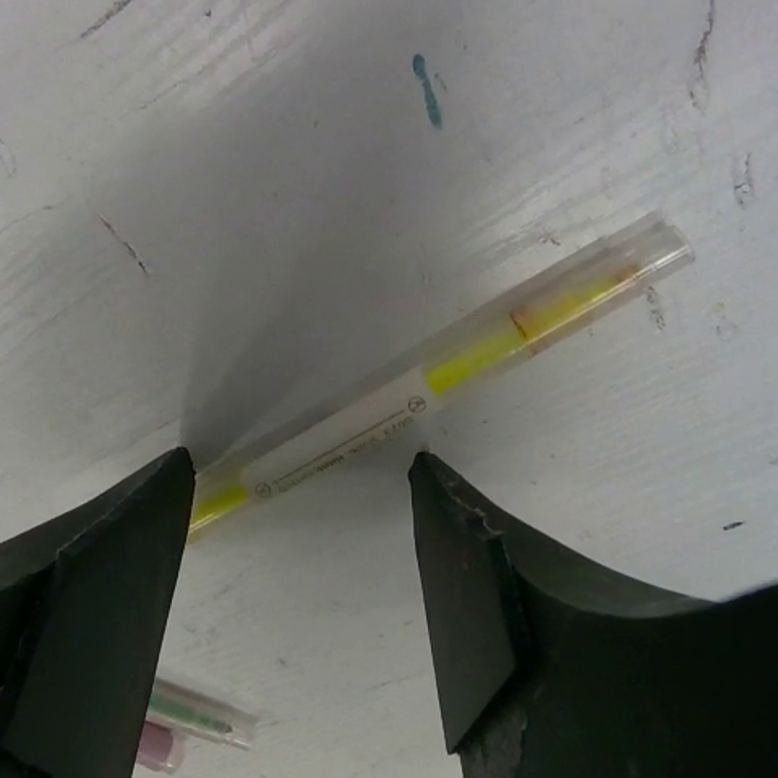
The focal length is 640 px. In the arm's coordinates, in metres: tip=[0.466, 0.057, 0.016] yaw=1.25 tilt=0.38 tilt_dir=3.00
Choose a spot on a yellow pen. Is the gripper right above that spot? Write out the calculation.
Yellow pen: at (607, 274)
Going straight down, the gripper lands at: (301, 467)
Offset right in the image ≈ 0.060 m
Offset up in the image ≈ 0.050 m
Image right, in the arm's axes = (cos(yaw), sin(yaw)) = (cos(1.25), sin(1.25)) = (0.315, 0.949)
Image up, in the arm's axes = (-sin(yaw), cos(yaw)) = (-0.949, 0.315)
Move = offset right × image right + offset up × image up = 0.060 × (0.315, 0.949) + 0.050 × (-0.949, 0.315) = (-0.029, 0.073) m
New position = tip + move = (0.466, 0.057) + (-0.029, 0.073) = (0.437, 0.130) m
Distance to move = √((-0.029)² + 0.073²) = 0.079 m
Lined up (within 0.02 m)? 0.079 ≥ 0.02, so no
